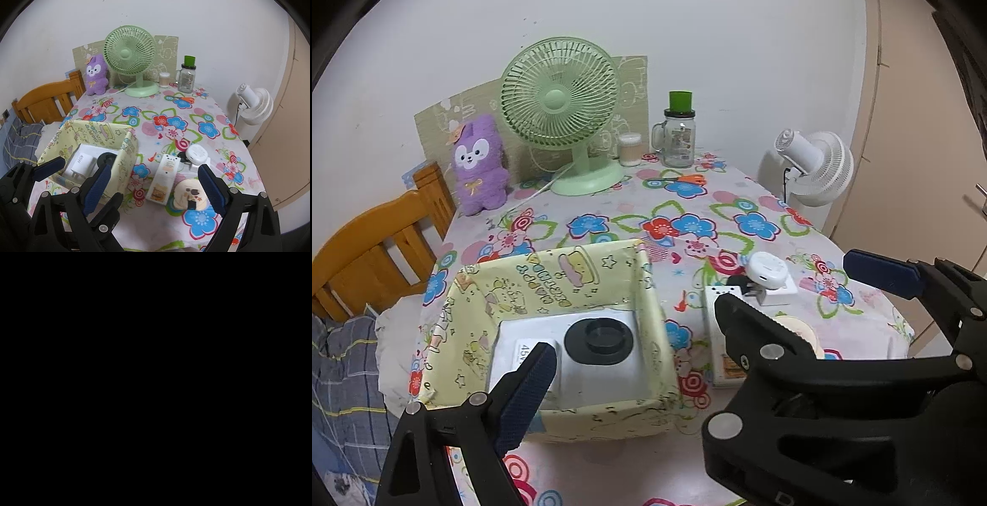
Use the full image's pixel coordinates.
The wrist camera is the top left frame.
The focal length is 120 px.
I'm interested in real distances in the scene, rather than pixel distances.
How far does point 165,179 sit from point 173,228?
0.355 feet

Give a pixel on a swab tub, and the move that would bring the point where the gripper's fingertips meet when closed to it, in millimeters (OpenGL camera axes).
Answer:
(164, 78), offset (52, 310, -433)

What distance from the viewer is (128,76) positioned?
613 millimetres

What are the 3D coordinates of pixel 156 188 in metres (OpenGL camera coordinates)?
(0.004, -0.113, -0.223)

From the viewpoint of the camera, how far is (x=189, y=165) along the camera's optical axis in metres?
0.283

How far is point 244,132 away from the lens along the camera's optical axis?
101.4 centimetres

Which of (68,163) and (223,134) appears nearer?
(68,163)

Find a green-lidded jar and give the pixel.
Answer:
(187, 77)

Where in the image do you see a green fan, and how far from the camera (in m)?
(129,56), 0.356 m

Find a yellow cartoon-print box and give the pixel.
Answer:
(126, 153)

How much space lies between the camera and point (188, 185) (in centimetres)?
23.2

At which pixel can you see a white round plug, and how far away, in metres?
(197, 153), 0.252 metres

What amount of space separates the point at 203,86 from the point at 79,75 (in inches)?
29.89

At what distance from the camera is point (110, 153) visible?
287mm

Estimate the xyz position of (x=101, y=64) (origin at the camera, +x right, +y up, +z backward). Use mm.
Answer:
(-264, 341, -487)

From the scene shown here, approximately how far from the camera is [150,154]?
307 millimetres

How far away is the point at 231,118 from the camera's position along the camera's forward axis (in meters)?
0.867

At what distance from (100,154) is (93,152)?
0.077 ft

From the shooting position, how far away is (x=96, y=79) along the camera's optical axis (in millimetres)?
506

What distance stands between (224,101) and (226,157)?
632 millimetres

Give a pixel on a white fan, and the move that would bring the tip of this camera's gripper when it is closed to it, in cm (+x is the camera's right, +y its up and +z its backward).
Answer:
[254,102], offset (62.5, 22.2, -40.4)

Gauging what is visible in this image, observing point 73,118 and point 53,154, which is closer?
point 53,154

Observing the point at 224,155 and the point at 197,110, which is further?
the point at 197,110
